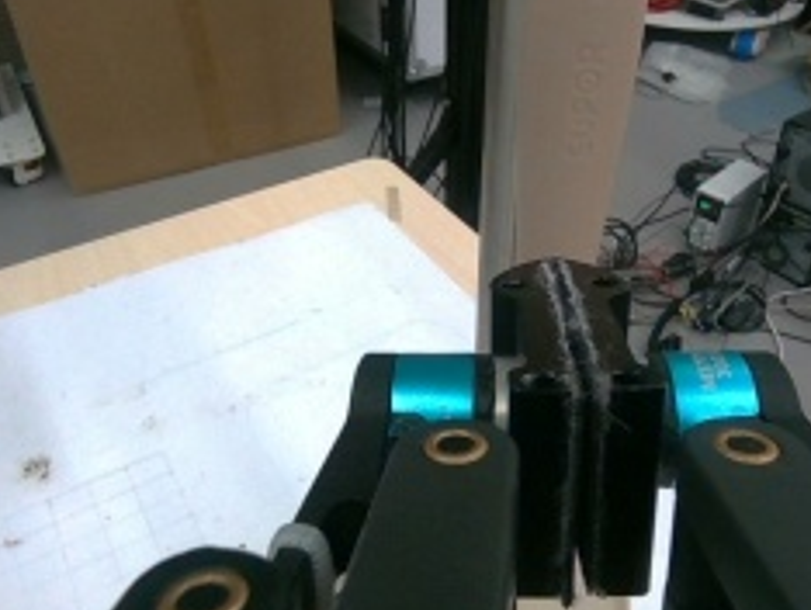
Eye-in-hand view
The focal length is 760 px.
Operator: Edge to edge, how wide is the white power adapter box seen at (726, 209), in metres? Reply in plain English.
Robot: Width-wise, the white power adapter box seen at (726, 209) comes in at 0.144 m.
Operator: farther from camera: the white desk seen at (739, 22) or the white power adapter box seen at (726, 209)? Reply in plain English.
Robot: Of the white desk seen at (739, 22) and the white power adapter box seen at (726, 209), the one with the larger depth is the white desk.
